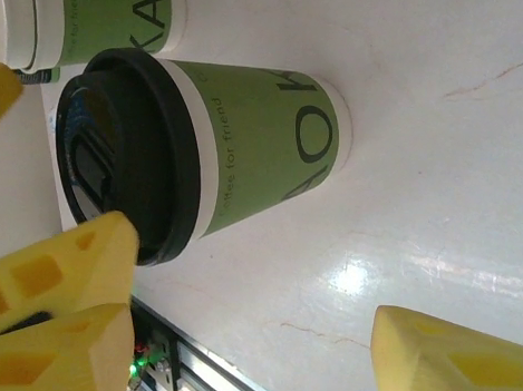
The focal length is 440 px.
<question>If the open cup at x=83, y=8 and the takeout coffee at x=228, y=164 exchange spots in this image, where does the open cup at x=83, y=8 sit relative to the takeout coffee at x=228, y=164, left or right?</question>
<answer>right</answer>
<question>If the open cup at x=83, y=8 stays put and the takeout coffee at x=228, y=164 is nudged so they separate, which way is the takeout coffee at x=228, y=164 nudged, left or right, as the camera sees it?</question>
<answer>right</answer>
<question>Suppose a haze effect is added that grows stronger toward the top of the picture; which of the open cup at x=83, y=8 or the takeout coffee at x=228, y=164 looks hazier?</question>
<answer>the open cup</answer>
